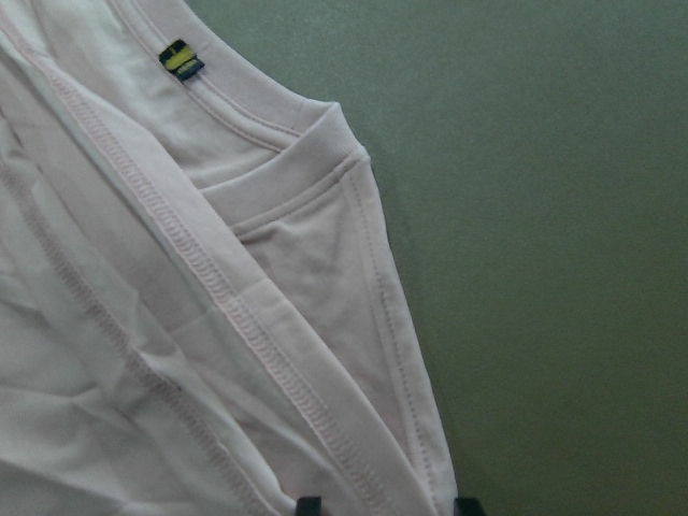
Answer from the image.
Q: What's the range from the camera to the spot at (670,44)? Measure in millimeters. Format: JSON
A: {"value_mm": 174}
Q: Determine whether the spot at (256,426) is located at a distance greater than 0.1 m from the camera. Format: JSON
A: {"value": true}
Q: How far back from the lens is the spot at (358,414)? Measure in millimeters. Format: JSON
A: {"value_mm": 160}
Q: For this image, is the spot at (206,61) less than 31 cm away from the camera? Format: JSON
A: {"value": true}
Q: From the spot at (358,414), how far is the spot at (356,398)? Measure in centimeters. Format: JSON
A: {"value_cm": 0.5}
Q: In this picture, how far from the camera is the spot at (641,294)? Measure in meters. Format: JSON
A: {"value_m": 0.159}
